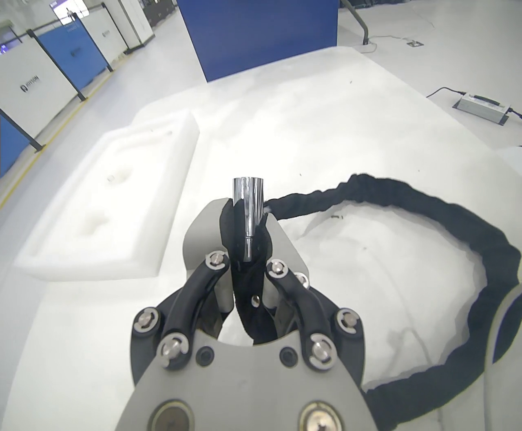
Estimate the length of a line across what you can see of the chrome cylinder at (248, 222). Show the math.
Real size ≈ 5.2 cm
Endpoints: (248, 177), (248, 261)
Size in the image = 261 - 177 = 84 px
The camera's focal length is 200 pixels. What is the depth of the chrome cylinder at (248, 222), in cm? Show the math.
Distance = focal length × real size / size in the image = 200 × 5.2 / 84 = 12.4 cm
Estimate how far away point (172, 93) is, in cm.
220.9
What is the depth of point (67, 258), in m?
0.221
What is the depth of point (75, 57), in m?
3.119
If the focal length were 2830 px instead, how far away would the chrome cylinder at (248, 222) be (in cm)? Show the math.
Distance = focal length × real size / size in the image = 2830 × 5.2 / 84 = 175.2 cm
